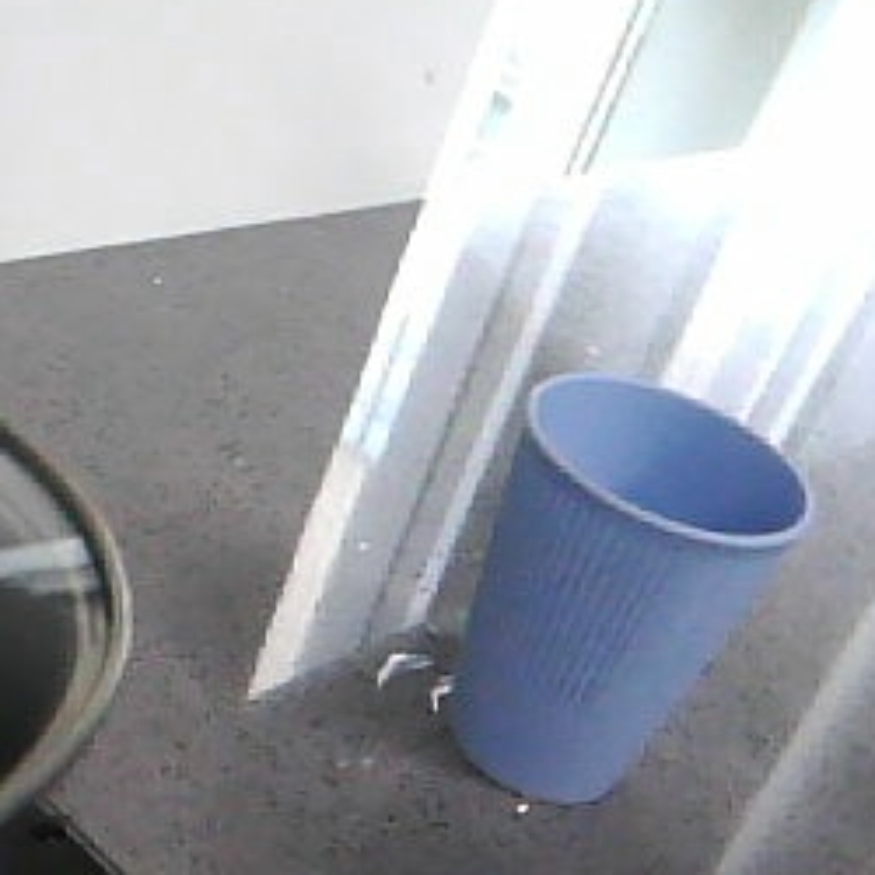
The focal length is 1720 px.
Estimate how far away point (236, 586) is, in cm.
55.8
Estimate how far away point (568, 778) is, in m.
0.501
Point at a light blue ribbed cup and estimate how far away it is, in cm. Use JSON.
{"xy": [645, 523], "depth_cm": 43.2}
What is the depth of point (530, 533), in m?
0.453
